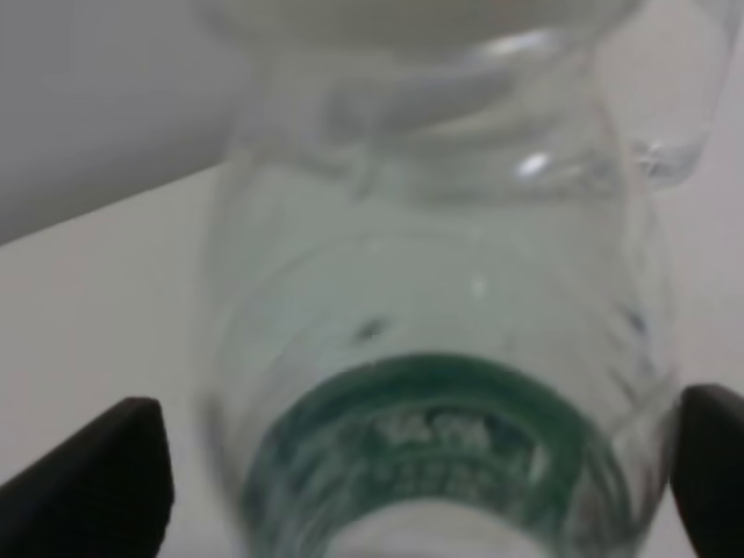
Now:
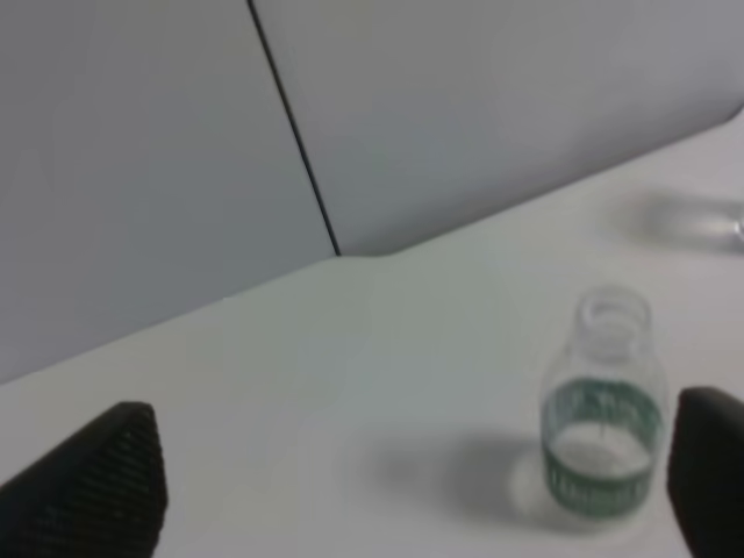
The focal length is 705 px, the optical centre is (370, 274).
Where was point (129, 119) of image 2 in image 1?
out of view
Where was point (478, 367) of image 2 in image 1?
[130, 344]
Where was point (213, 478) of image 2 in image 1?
out of view
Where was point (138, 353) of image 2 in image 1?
out of view
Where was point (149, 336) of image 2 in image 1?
out of view
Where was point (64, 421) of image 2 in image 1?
out of view
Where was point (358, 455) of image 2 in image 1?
out of view
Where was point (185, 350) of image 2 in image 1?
out of view
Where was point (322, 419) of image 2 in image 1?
out of view
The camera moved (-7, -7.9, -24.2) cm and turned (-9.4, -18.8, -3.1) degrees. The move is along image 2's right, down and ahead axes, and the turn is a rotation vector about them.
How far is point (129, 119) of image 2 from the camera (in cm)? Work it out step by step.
Same point in image 1: out of view, so can't triangulate
Depth ≈ 46.2 cm
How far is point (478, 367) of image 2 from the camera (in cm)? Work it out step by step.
Same point in image 1: (130, 344)
Lens distortion: small
Corrected for the turn = (130, 344) rotated by (9.4, 18.8, 3.1) degrees = (370, 220)
Parallax in y = 220 - 367 = -147 px
Pixels from centre = 220 - 274 = -54 px
Depth = (focal length × move down - pixels from centre × move ahead) / parallax = (705 × (-7.9) - (-54) × (-24.2)) / (-147) = (-5569.5 - 1306.8) / (-147) = -6876.3 / (-147) = 46.8 cm
